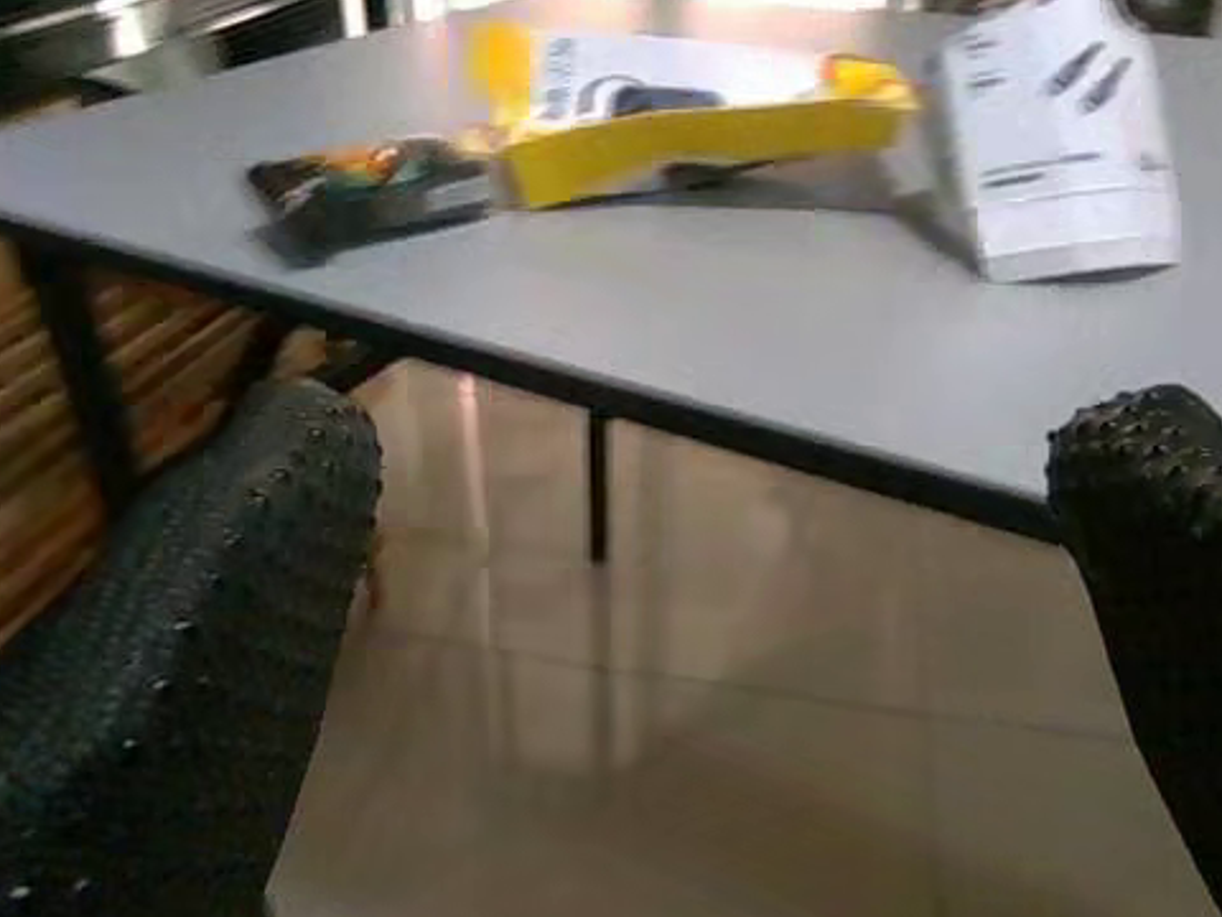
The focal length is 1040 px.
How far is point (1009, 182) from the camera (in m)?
0.39
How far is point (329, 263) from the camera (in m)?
0.41
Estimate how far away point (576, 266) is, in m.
0.41
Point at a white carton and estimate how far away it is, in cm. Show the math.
Location: (1045, 123)
Opposite edges: (933, 140), (1161, 115)
Apparent span = √((1161 - 933)² + (140 - 115)²) = 229 px
Physical span ≈ 8.9 cm
Depth = focal length · physical span / apparent span = 1040 · 8.9 / 229 = 40.4 cm
